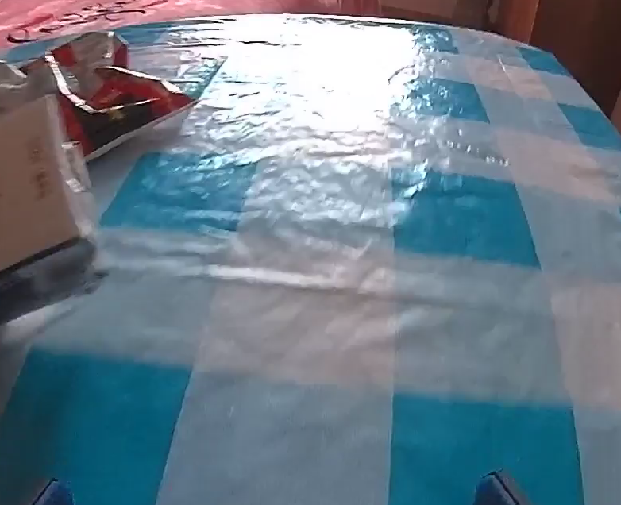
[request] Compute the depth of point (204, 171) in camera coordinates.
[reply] ~210 mm.
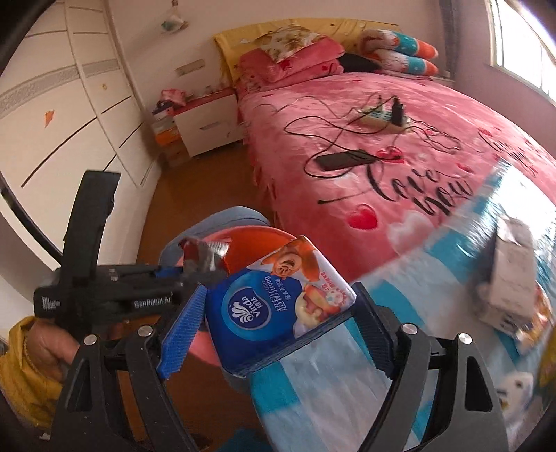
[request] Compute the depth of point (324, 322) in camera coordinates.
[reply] ~92 mm.
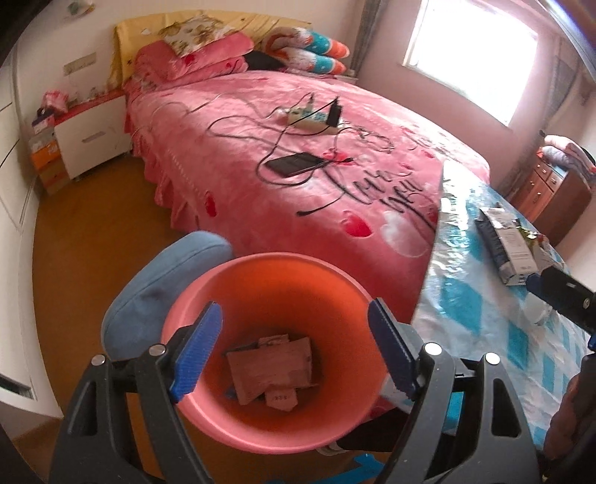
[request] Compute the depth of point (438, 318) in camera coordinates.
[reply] ~167 mm.
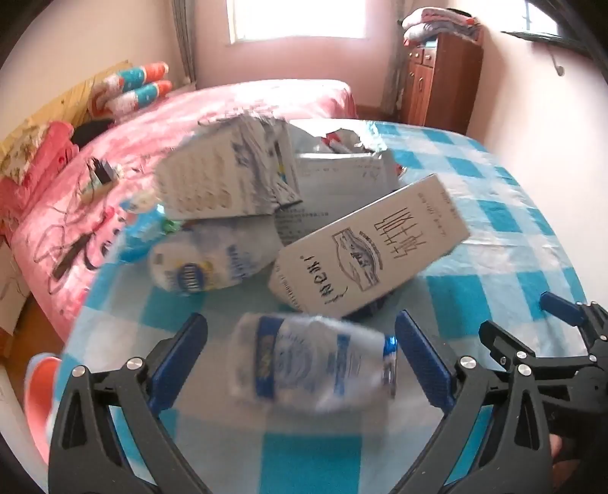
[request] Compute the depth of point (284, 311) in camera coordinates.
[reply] ~159 mm.
